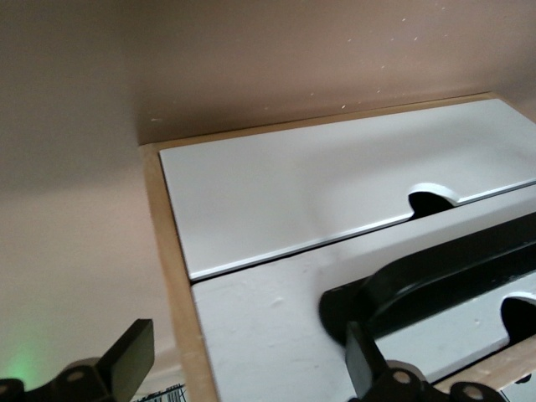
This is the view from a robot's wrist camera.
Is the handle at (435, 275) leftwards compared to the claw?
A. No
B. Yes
A
